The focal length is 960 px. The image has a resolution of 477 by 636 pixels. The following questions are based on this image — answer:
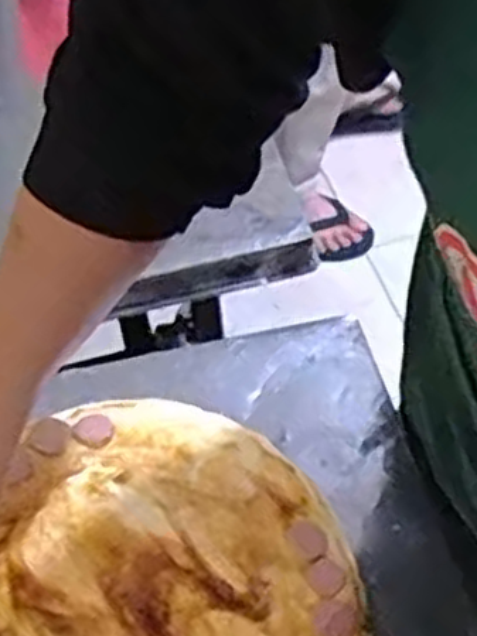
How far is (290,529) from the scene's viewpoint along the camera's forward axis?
56.6cm

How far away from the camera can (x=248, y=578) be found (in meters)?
0.55

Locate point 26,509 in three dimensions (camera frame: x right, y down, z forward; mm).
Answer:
(-130, 118, 577)

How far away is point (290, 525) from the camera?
0.57 metres

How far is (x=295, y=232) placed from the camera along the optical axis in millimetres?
741

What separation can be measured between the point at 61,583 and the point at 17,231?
215 millimetres

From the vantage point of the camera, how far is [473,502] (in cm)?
54.2

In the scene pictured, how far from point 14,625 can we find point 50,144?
0.27 metres

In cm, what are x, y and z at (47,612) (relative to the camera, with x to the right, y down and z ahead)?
(-11.1, 17.1, 54.0)

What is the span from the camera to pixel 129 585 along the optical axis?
0.54 metres

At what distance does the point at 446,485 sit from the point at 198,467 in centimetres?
15.4

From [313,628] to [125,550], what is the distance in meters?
0.12

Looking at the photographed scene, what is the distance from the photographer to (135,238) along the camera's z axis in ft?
1.52

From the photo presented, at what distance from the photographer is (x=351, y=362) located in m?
0.66

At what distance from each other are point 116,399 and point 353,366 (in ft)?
0.53

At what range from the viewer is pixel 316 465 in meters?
0.61

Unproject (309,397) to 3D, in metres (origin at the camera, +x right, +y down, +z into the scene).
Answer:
(0.047, 0.054, 0.641)

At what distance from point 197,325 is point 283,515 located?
38.5 cm
